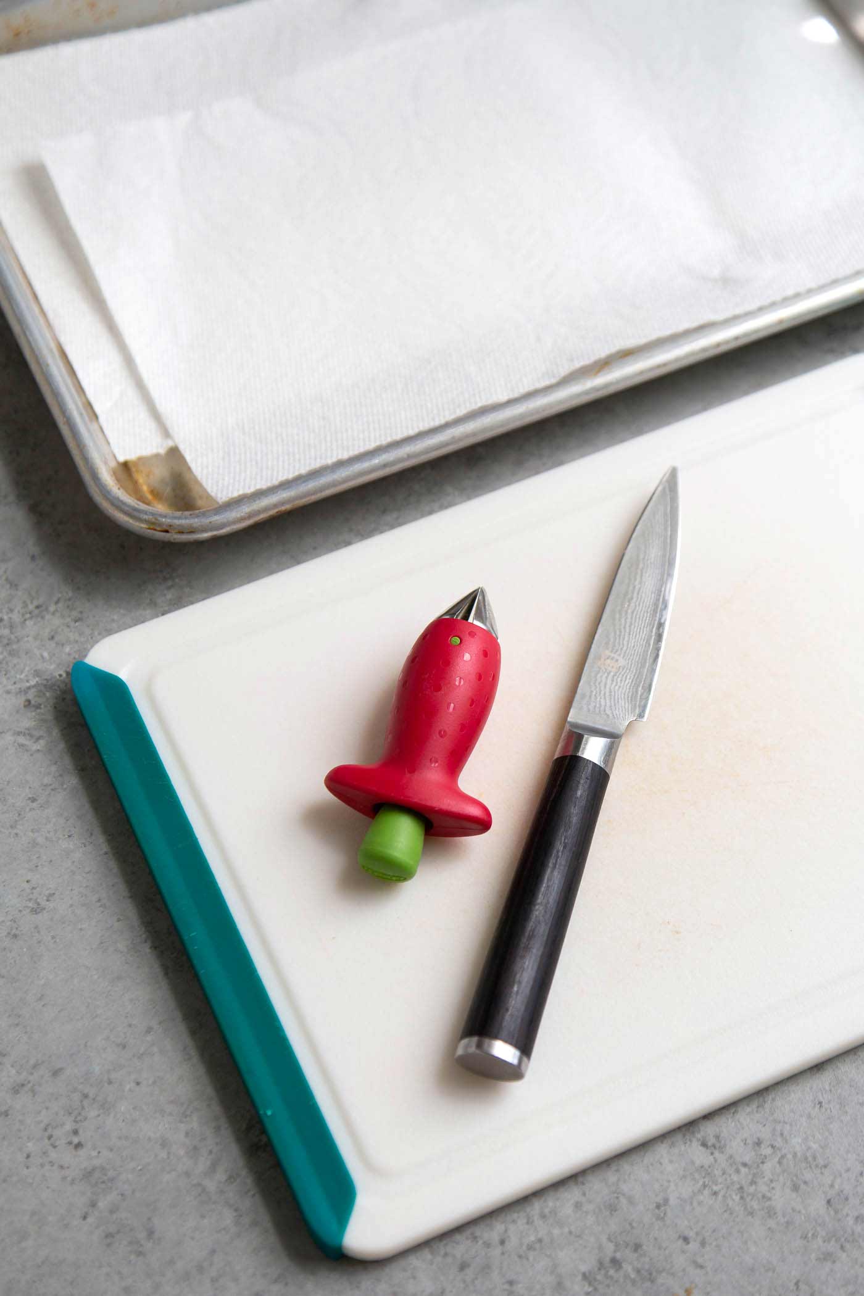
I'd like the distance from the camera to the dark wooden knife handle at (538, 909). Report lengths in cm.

44.6

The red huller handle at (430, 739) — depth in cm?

45.3

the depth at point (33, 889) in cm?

48.7

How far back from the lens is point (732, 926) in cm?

47.5

